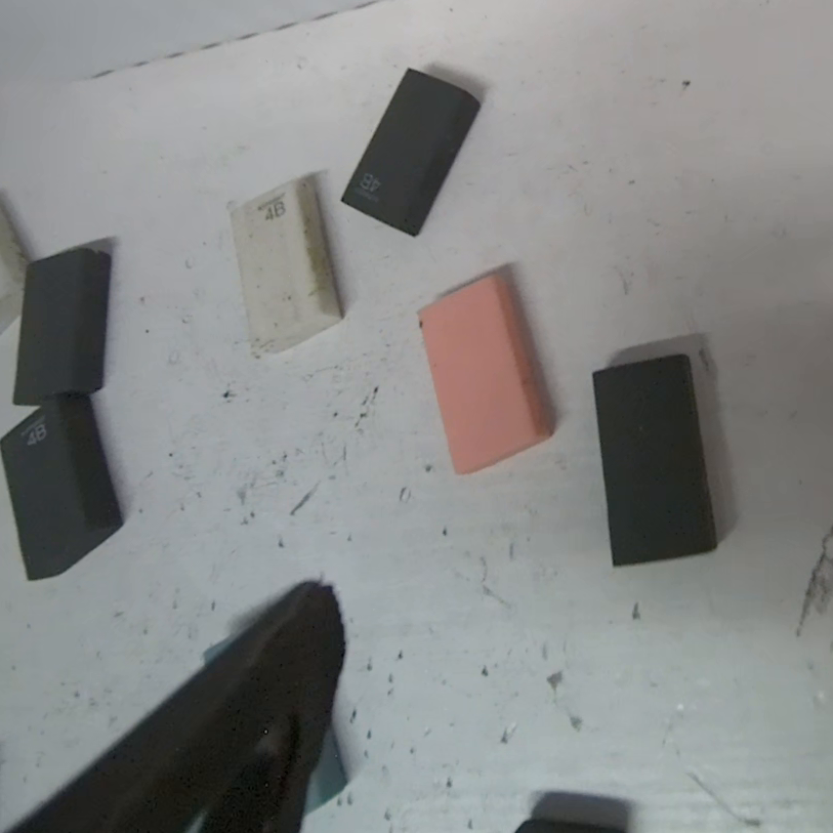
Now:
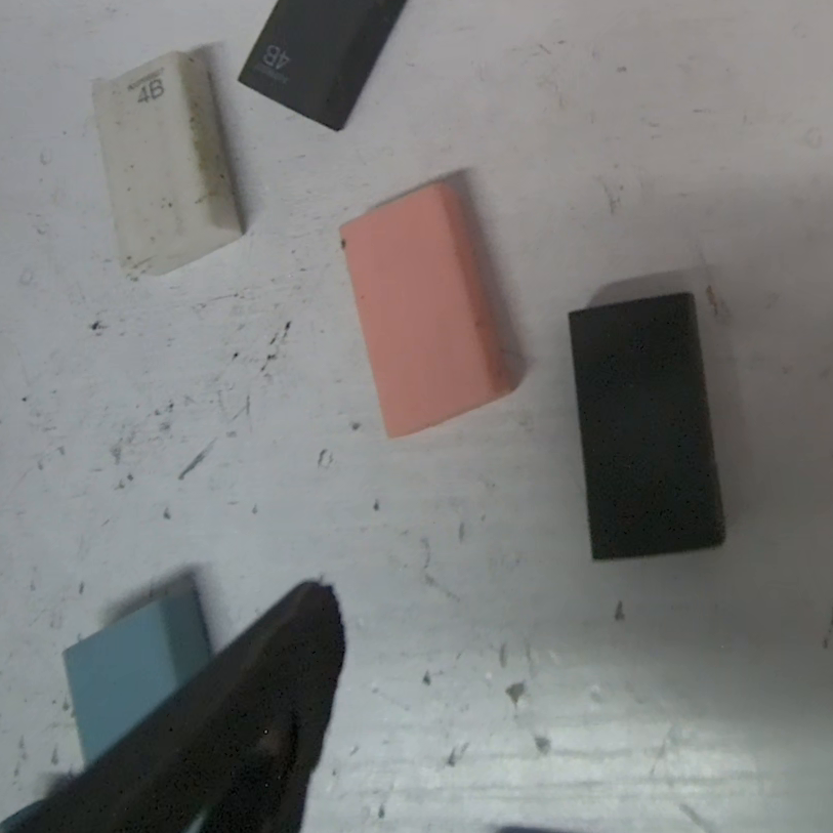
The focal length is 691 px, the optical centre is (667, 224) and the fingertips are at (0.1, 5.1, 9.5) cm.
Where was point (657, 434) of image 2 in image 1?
[662, 466]
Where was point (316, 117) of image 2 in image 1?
[398, 226]
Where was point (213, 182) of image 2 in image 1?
[321, 279]
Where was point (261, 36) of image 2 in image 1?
[359, 166]
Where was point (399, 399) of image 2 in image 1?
[462, 445]
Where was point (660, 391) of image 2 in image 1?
[663, 432]
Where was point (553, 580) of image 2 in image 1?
[583, 588]
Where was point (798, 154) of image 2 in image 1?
[767, 243]
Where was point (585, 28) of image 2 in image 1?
[603, 151]
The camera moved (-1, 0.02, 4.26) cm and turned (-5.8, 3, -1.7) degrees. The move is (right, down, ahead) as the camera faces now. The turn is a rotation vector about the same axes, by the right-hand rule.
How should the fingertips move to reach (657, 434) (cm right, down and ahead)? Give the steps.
In image 1: (662, 466)
Lens distortion: small, but non-square pixels can throw off triangulation
Estimated depth ≈ 13.2 cm
Right of the camera ≈ -0.2 cm
Down from the camera ≈ 3.7 cm
From the fingertips = (right, down, depth) − fingertips = (-0.2, 3.7, 13.2) − (0.1, 5.1, 9.5) = (-0.3, -1.4, 3.7) cm
Between the fingers? no
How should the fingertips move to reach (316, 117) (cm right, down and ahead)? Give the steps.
In image 1: (398, 226)
Lens distortion: small
With the camera's turn undone = (398, 226) rotated by (5.8, -3, 1.7) degrees = (355, 146)
Parallax in x = 355 − 316 = 39 px
Pixels from centre = 355 − 667 = -312 px
Depth = (focal length × move right − pixels from centre × move ahead) / parallax = (691 × (-1) − (-312) × 4.26) / 39 = (-691 − (-1329.12)) / 39 = 638.12 / 39 = 16.4 cm
Right of the camera ≈ -8.4 cm
Down from the camera ≈ -2.4 cm
From the fingertips = (right, down, depth) − fingertips = (-8.4, -2.4, 16.4) − (0.1, 5.1, 9.5) = (-8.5, -7.5, 6.9) cm
Between the fingers? no
